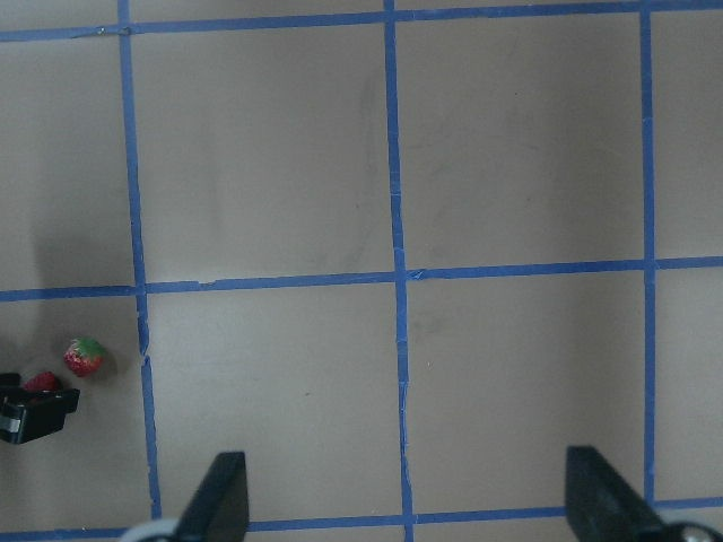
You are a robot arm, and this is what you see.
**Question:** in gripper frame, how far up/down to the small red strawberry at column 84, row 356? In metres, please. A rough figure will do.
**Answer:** down: 0.05

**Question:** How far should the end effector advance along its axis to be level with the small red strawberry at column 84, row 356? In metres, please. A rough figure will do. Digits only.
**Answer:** 0.30

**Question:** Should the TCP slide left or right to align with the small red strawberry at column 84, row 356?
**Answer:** left

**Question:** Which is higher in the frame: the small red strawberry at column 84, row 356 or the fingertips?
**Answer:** the small red strawberry at column 84, row 356

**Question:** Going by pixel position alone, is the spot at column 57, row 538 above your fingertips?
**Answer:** no

